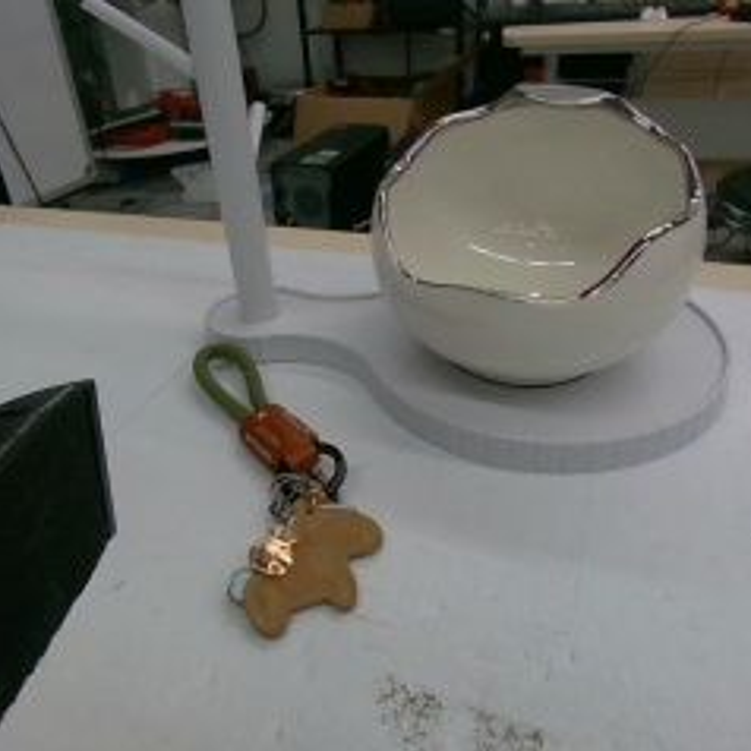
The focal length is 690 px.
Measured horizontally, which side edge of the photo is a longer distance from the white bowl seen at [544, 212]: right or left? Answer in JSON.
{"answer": "left"}
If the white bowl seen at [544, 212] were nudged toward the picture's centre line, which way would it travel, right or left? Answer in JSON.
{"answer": "left"}
